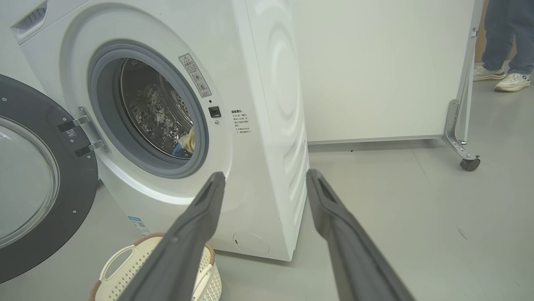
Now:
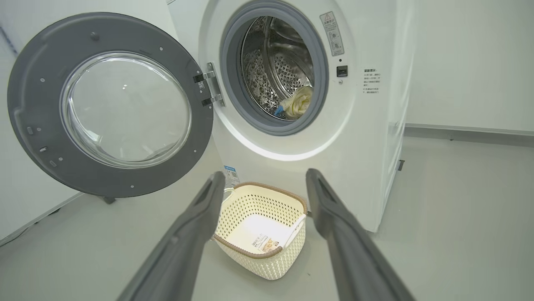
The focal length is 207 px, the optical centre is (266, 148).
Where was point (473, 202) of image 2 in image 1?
[373, 208]
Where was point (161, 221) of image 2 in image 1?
[53, 300]
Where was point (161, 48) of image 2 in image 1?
[4, 99]
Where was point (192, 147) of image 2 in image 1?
[69, 208]
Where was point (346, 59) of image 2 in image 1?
[215, 100]
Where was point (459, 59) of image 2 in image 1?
[344, 81]
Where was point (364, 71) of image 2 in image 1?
[232, 112]
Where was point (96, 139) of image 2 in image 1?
out of view
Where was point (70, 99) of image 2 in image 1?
out of view
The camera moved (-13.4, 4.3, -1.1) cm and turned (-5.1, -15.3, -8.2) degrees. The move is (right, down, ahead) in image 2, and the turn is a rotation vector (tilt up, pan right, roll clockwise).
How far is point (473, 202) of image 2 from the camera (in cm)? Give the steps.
Match in image 1: (373, 208)
Lens distortion: too large to triangulate
Estimated depth ≈ 63.6 cm
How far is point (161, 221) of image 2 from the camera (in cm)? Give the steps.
Match in image 1: (53, 300)
Lens distortion: too large to triangulate
Estimated depth ≈ 85.3 cm
